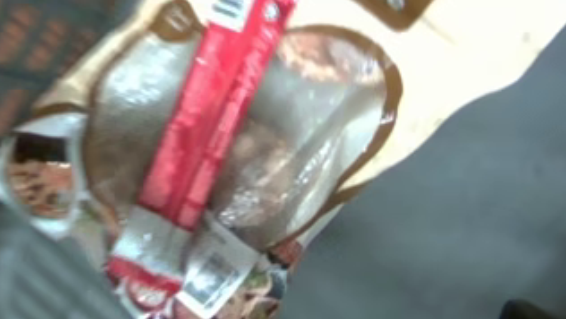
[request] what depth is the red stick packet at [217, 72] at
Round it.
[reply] 0.24 m.
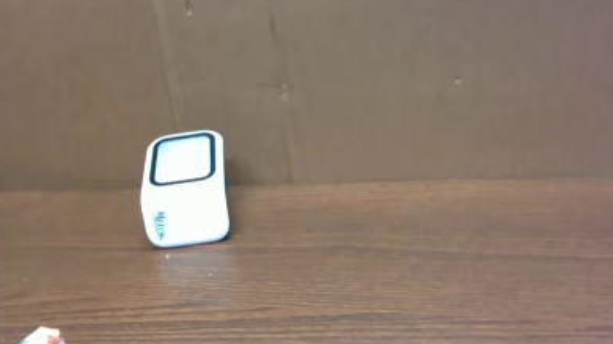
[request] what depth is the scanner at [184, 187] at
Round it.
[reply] 0.51 m.
